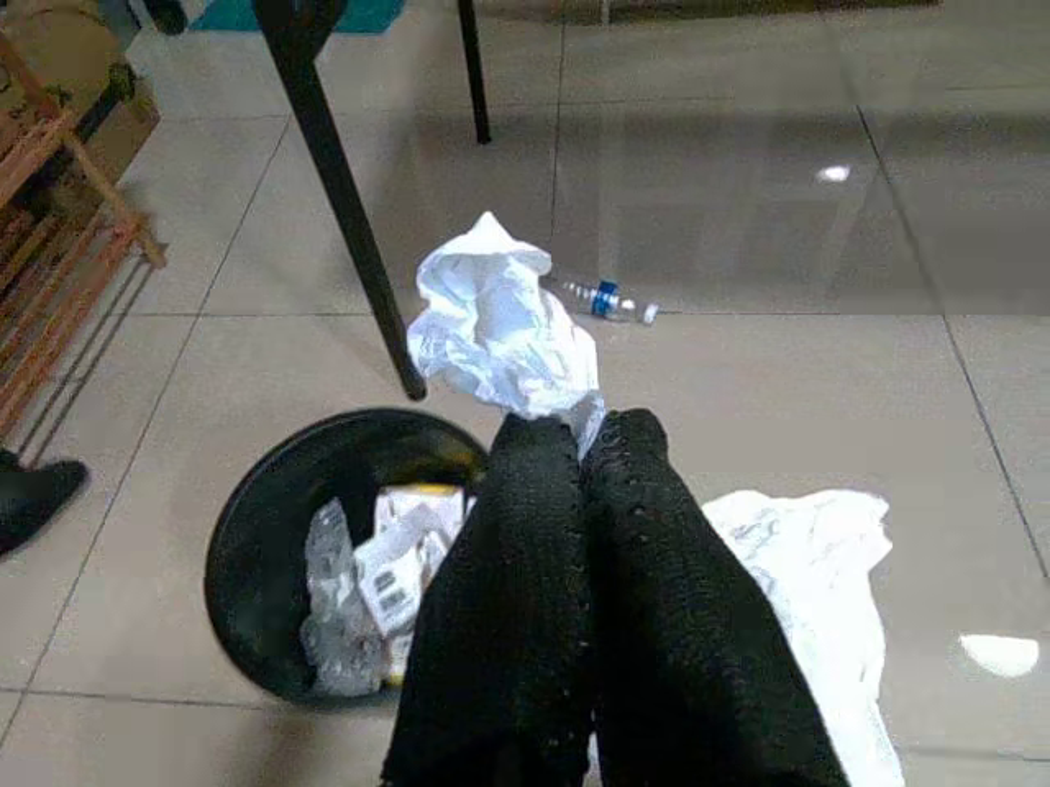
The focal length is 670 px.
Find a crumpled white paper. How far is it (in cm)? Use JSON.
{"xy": [494, 328], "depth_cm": 8.7}
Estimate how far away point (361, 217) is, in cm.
65.0
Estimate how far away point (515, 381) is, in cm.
8.7
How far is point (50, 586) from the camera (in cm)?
78.9
